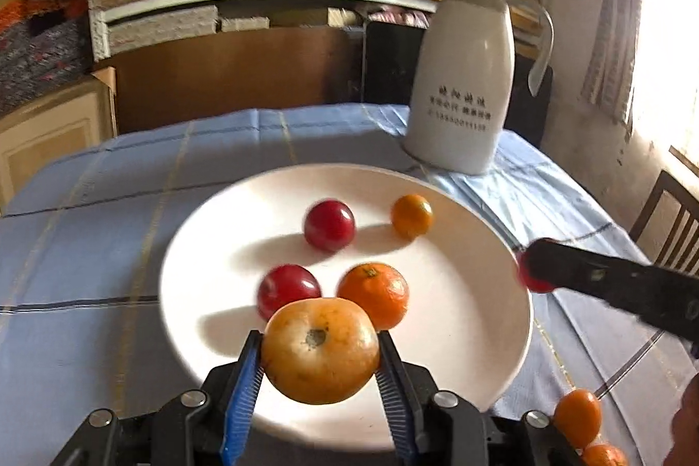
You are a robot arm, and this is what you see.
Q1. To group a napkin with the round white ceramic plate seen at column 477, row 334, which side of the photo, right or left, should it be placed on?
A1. Right.

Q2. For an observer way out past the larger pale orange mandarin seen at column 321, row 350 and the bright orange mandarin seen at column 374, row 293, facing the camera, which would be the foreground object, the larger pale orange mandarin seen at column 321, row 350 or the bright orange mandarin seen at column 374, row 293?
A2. The bright orange mandarin.

